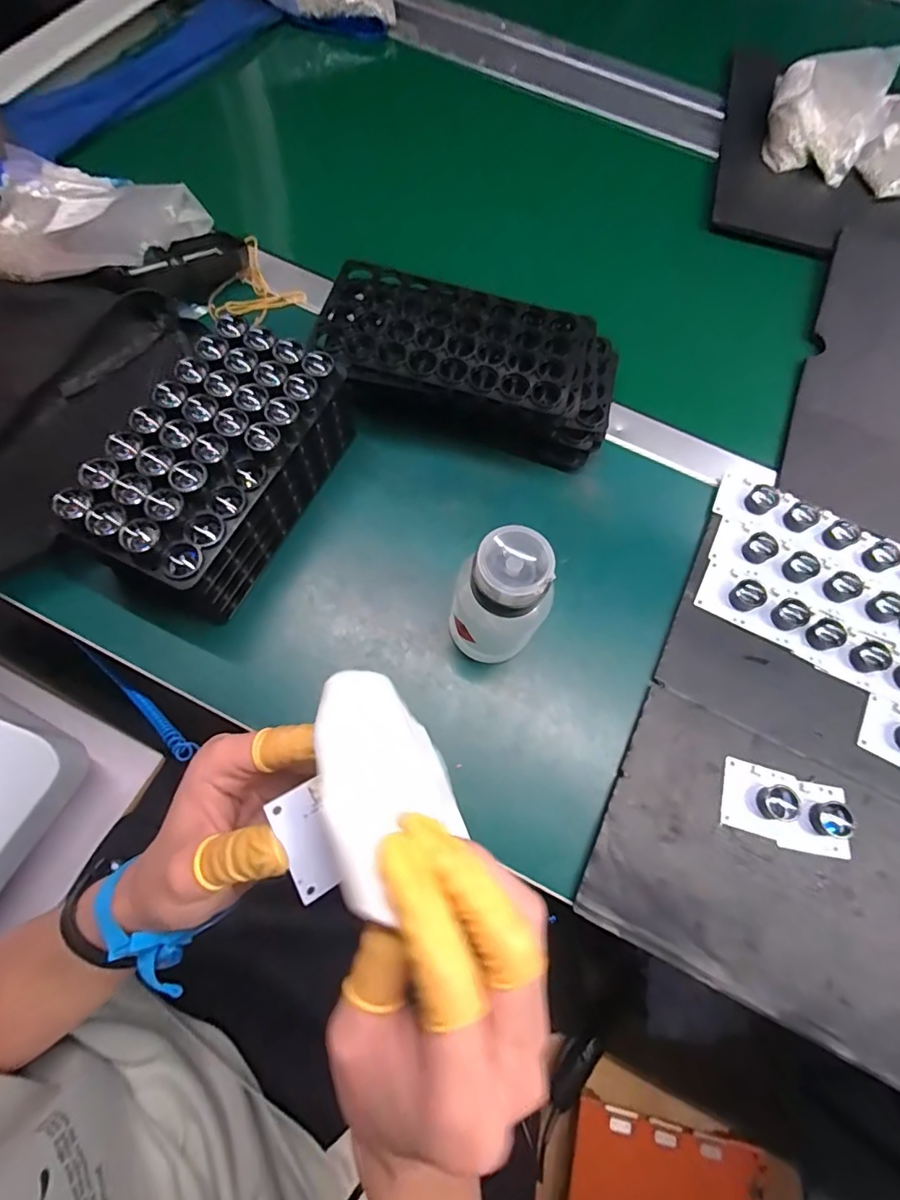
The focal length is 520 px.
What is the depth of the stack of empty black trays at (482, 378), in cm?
43.1
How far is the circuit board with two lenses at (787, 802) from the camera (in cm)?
34.6
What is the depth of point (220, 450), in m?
0.33
